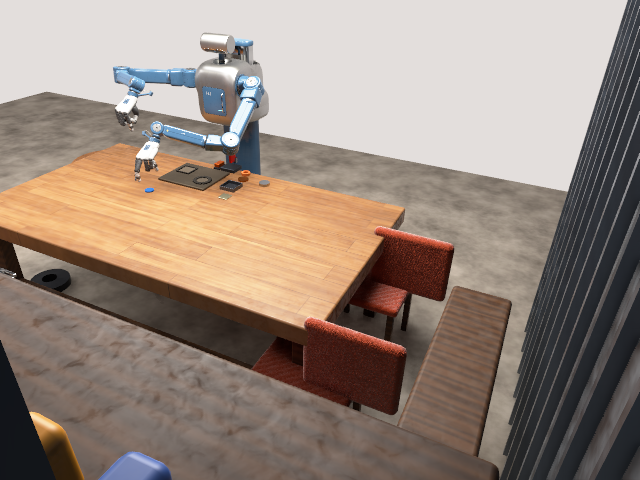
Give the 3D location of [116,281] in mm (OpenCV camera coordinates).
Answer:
(-1463, 298, 3613)

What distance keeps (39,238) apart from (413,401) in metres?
2.061

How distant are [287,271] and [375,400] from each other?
725mm

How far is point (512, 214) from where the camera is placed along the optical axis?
4684mm

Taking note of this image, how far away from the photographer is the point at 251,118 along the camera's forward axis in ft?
11.534

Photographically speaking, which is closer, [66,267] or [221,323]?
[221,323]

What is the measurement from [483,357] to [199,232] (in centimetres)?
157.1

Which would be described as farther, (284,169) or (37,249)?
(284,169)

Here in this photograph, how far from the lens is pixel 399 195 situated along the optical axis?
4963mm

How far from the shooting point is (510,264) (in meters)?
3.953

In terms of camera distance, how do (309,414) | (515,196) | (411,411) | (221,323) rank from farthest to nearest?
(515,196)
(221,323)
(411,411)
(309,414)

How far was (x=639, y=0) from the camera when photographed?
1907 mm

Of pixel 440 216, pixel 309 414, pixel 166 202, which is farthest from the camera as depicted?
pixel 440 216

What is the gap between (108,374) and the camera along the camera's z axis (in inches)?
33.34

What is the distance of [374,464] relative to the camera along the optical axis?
2.350ft

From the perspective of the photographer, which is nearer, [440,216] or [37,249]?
[37,249]

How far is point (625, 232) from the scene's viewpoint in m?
1.167

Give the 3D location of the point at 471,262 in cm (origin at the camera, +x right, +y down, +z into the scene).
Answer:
(119.5, 17.7, 396.1)

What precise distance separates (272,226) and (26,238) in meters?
1.295

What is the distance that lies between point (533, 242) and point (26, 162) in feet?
16.933

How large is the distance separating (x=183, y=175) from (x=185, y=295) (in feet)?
4.053

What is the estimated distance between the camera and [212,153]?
18.931 ft

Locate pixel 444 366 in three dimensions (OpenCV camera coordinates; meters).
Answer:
(0.473, 0.480, 1.907)
